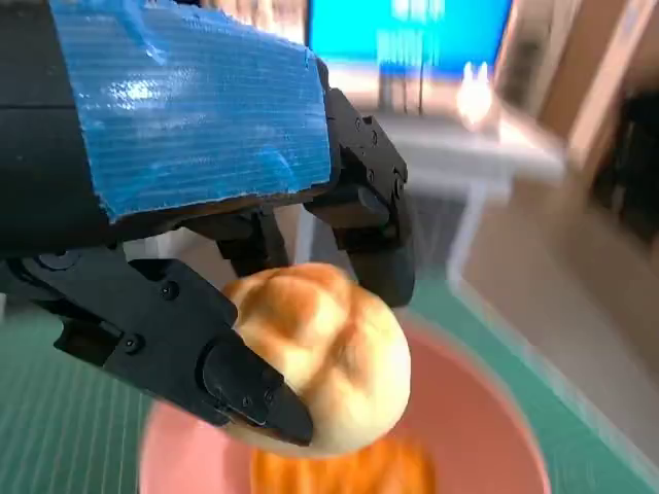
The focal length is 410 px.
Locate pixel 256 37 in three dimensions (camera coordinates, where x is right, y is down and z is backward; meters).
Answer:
(-0.012, -0.036, -0.068)

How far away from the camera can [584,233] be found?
7.973ft

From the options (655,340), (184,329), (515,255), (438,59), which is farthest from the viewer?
(515,255)

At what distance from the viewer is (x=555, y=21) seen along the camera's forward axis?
383.1cm

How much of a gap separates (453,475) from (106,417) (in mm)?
243

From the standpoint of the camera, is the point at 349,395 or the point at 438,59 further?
the point at 438,59

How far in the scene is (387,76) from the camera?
1162 millimetres

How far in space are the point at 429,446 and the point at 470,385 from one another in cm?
4.9

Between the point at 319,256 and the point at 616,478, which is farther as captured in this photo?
the point at 319,256

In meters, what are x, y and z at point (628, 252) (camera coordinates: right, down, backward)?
(1.711, 0.018, -2.276)

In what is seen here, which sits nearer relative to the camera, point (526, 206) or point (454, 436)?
point (454, 436)

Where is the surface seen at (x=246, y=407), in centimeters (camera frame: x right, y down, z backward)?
(-1.9, 3.7, -9.3)

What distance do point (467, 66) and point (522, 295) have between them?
3.427ft

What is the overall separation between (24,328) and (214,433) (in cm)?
24.6

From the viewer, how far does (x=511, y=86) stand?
4.230 m

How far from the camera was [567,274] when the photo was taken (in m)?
1.991

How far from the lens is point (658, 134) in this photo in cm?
227.9

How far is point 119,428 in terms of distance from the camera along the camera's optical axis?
28.7 cm

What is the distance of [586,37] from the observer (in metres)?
3.336

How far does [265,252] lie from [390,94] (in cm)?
113.1

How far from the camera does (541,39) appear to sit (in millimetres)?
4014

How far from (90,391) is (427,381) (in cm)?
25.6

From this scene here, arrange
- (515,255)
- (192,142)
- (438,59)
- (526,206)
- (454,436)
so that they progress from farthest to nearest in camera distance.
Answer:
1. (526,206)
2. (515,255)
3. (438,59)
4. (454,436)
5. (192,142)
